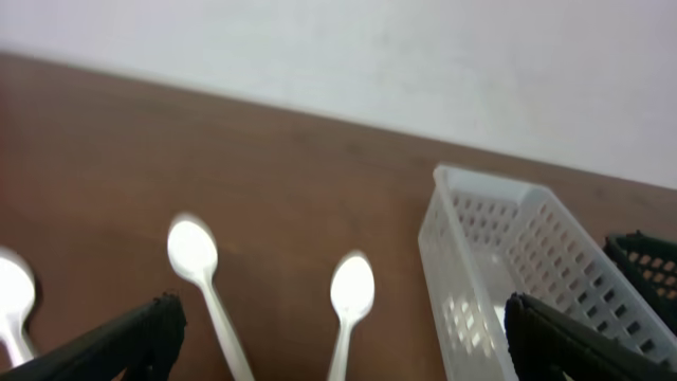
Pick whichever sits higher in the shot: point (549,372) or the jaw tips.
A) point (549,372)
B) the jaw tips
B)

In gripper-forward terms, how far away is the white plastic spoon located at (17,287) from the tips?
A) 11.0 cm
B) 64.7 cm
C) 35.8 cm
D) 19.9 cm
A)

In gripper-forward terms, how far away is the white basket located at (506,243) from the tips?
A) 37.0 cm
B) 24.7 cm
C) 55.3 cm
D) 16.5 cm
B)

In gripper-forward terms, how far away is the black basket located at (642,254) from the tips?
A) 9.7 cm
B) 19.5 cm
B)

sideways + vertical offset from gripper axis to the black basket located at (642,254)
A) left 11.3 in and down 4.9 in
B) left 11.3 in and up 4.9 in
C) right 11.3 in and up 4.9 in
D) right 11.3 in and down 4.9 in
D)

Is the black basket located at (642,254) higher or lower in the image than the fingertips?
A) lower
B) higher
B)

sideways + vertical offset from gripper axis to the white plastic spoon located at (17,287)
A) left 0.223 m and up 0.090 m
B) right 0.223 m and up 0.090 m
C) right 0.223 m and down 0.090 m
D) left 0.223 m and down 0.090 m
D)

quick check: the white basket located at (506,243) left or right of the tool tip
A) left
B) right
B)

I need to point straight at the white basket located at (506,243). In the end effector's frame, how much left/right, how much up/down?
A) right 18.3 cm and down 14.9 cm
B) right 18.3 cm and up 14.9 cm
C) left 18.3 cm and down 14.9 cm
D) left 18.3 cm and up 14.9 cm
A)

